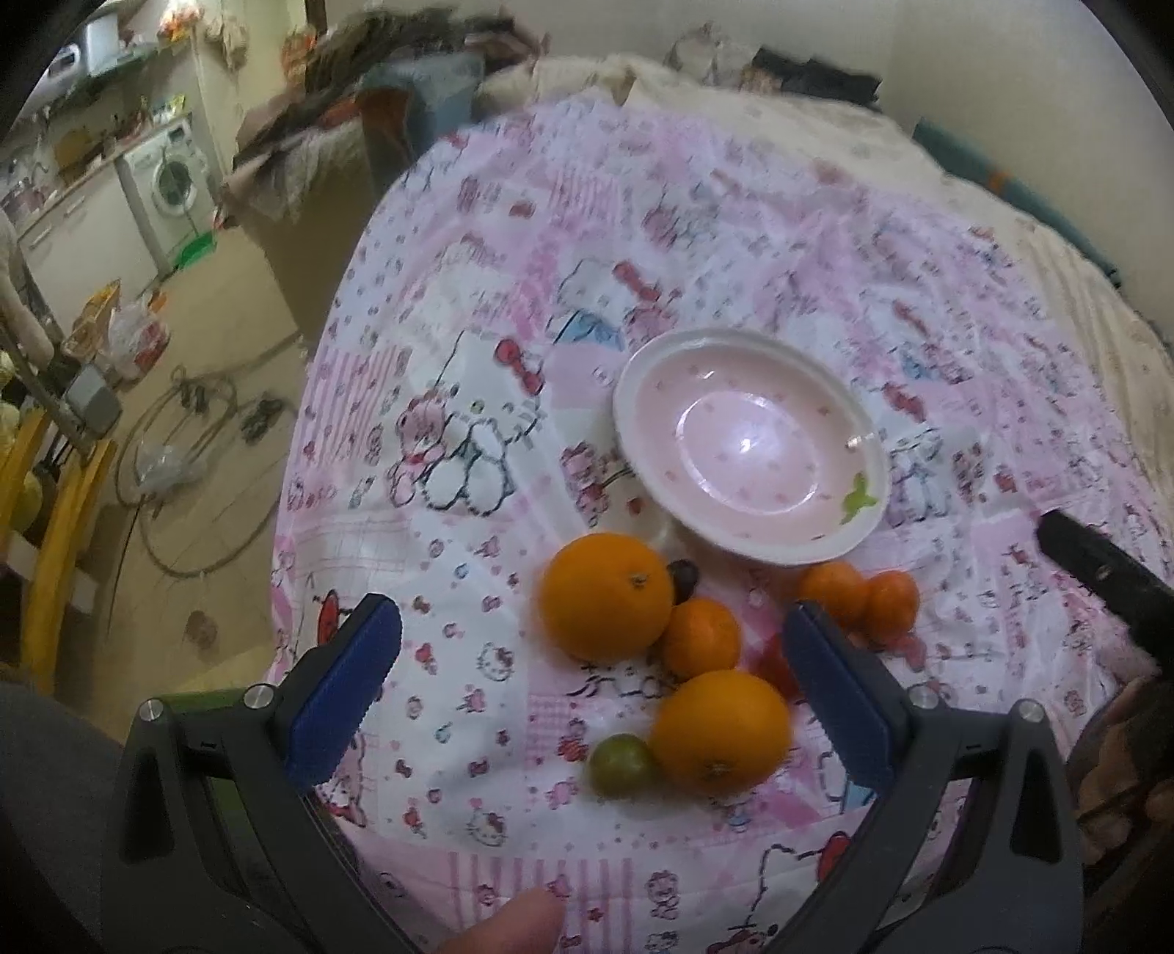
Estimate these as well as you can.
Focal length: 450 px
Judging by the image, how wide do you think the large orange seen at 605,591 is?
around 2.4 inches
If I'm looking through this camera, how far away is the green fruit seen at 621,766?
around 6.5 inches
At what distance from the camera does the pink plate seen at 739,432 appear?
around 12.1 inches
